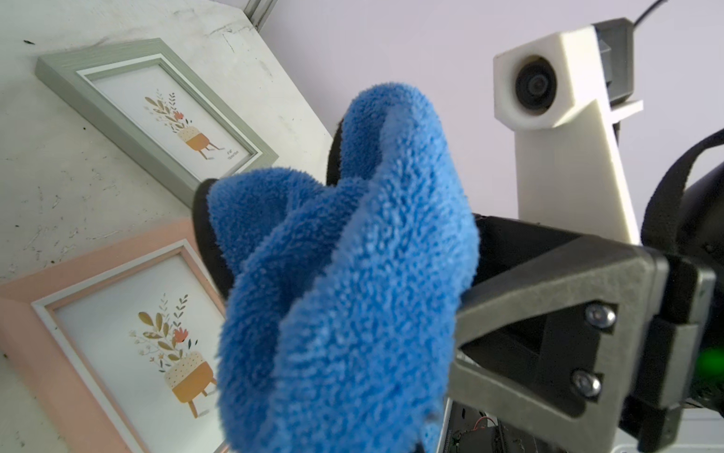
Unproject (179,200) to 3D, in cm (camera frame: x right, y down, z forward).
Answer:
(-18.5, -2.5, 32.4)

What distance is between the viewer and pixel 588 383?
3.58 inches

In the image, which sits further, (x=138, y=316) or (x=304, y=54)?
(x=304, y=54)

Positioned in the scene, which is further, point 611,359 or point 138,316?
point 138,316

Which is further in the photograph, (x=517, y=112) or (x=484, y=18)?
(x=484, y=18)

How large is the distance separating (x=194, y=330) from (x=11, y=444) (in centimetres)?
11.0

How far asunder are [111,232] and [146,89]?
17.8 cm

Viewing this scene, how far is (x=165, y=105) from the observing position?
366 mm

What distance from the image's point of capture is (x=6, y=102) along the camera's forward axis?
0.26 metres

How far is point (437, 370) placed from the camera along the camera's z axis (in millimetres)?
63

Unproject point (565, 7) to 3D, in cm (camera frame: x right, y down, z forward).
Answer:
(31.8, -32.0, 47.3)

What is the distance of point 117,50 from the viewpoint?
0.35 metres

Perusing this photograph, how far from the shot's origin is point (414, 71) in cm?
58.0

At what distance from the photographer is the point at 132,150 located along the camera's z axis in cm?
31.0

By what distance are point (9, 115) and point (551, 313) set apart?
0.39 meters

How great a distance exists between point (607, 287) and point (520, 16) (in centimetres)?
56.4

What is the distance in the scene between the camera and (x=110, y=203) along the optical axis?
27.6 cm

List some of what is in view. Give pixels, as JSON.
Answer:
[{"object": "cloth", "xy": [348, 280]}]
